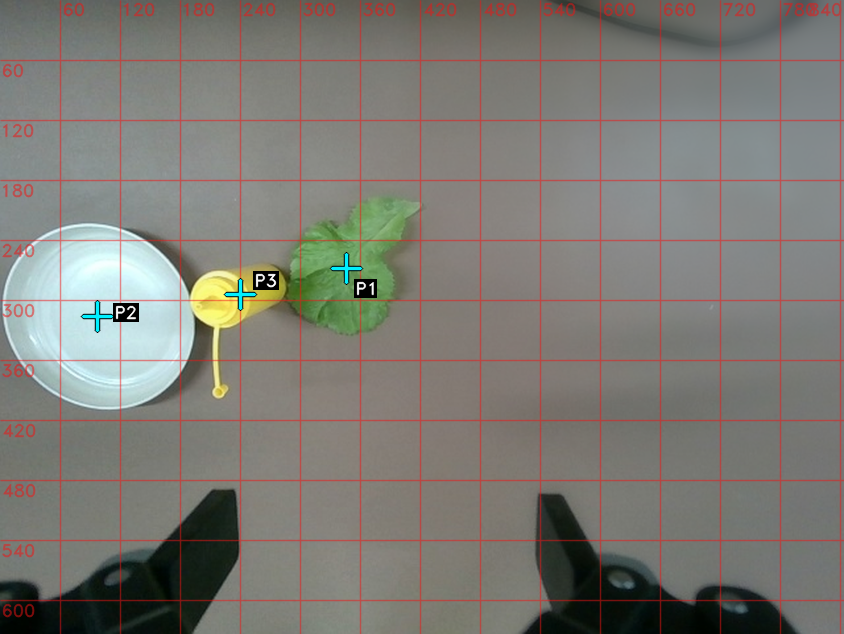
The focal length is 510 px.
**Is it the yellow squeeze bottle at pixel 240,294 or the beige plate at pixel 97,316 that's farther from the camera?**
beige plate

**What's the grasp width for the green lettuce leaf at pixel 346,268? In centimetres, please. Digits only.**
10.1

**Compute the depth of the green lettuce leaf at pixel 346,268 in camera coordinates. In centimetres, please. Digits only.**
53.4

